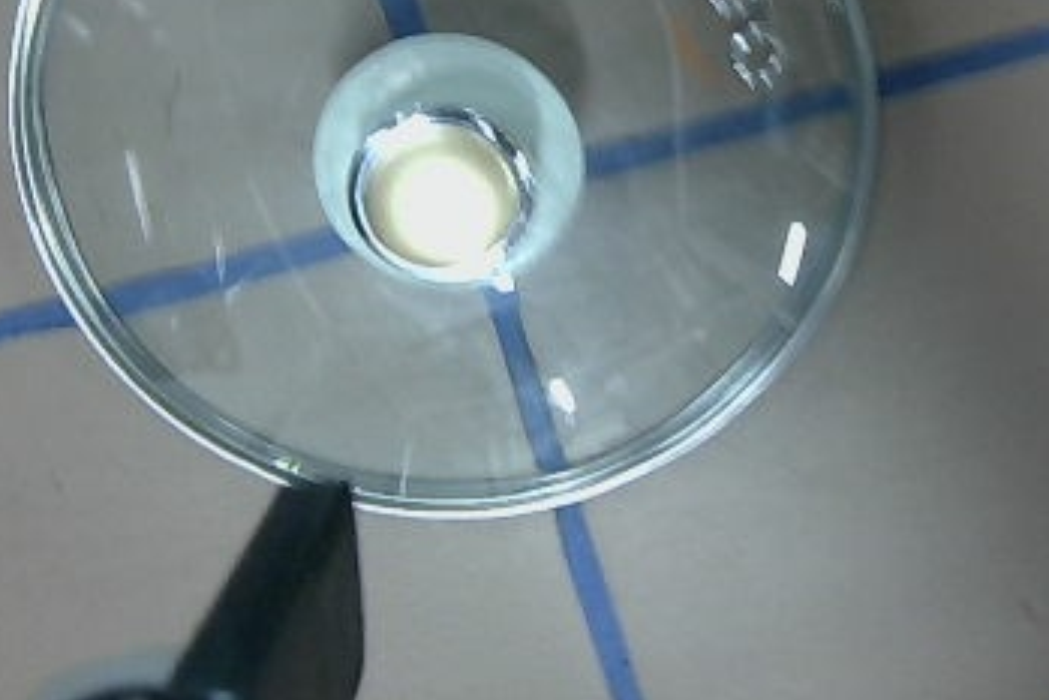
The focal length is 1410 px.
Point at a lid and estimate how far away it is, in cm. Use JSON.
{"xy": [443, 61], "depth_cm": 35.3}
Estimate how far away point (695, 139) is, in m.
0.407
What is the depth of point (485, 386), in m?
0.426
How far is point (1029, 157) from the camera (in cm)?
41.8
